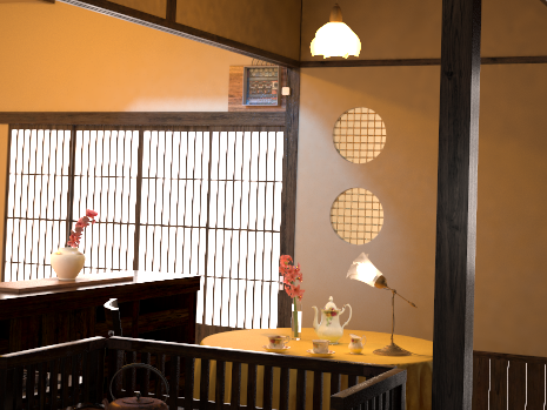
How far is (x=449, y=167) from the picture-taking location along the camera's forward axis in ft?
11.1

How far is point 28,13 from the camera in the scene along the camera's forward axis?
29.4ft

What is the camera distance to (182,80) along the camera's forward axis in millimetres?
8307

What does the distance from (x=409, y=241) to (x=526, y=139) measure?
110cm

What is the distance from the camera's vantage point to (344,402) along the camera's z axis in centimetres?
290

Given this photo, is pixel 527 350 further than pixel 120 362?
Yes

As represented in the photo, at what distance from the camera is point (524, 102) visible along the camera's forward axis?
715 cm

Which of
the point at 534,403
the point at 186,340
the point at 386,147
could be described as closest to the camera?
the point at 186,340

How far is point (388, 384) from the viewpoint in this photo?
3237mm

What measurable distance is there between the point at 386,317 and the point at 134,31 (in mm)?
3117

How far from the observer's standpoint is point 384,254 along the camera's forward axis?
7.58 m

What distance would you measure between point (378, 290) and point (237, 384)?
4024 mm

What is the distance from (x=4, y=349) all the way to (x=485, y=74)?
398cm

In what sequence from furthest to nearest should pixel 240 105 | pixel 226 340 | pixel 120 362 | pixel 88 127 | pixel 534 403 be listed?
pixel 88 127 > pixel 240 105 > pixel 534 403 > pixel 226 340 > pixel 120 362

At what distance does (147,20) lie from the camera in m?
5.92

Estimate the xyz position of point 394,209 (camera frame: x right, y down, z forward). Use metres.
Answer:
(0.88, 0.03, 7.55)

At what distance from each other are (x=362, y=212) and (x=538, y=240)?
2.55 metres

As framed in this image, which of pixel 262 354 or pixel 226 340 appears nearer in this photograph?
pixel 262 354

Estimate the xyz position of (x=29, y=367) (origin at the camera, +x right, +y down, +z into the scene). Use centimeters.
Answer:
(-81, 54, 352)

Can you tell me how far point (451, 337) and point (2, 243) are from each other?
21.0 ft

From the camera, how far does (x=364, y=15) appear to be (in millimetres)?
7648

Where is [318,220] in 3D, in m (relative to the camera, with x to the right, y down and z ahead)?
(0.33, 0.11, 7.80)
